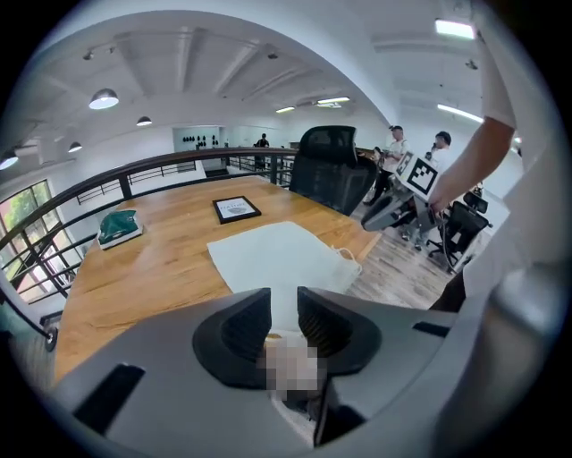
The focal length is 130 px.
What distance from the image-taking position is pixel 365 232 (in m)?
0.457

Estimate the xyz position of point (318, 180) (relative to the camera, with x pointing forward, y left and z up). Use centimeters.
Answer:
(66.7, -17.9, 23.4)

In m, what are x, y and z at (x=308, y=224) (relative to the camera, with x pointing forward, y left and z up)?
(0.479, -0.089, 0.004)

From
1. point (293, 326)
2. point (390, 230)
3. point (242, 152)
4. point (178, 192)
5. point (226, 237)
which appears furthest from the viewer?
point (390, 230)

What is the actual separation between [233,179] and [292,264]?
89.5 centimetres

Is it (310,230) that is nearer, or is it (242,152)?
(310,230)

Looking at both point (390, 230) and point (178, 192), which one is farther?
point (390, 230)

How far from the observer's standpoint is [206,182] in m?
0.855

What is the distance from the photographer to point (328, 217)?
1.743ft

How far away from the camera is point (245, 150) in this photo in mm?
1034

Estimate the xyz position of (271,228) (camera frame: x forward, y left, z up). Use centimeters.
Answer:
(39.3, 3.8, -1.0)

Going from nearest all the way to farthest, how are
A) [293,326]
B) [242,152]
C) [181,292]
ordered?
[293,326] < [181,292] < [242,152]

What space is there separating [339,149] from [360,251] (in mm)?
450

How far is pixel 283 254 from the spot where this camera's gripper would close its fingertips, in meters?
0.198

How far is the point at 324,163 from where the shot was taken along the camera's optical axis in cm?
62.7

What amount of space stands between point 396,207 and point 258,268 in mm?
306

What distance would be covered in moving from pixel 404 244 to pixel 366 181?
75.94 inches

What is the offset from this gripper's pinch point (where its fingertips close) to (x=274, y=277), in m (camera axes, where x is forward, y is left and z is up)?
(0.142, 0.026, -0.049)

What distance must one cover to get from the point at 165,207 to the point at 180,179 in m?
5.463

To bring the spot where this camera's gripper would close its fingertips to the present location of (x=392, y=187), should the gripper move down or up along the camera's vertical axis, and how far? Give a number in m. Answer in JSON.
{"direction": "up", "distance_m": 0.138}

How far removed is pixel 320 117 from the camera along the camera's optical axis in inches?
179.33

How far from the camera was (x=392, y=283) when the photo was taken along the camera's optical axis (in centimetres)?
108.1

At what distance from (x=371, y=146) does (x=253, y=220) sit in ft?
18.543

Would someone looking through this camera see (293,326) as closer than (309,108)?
Yes

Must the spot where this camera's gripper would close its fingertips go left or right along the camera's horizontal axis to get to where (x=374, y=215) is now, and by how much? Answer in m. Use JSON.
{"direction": "right", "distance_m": 0.194}

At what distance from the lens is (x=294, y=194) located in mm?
737

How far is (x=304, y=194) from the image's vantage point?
0.744m
